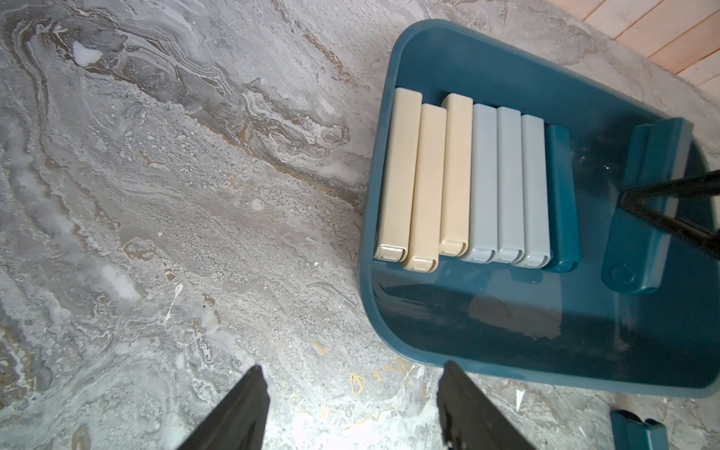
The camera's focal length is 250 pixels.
Between point (x=113, y=284) and point (x=563, y=212), which is further from where the shot was taken? Format: JSON
Answer: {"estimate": "point (x=563, y=212)"}
I want to know how far point (x=436, y=301) is from the camera. [inches] Format: JSON
Answer: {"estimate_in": 9.4}
I want to know how far point (x=61, y=418) is from the camera. [inches] Format: JSON
Answer: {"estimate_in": 6.7}
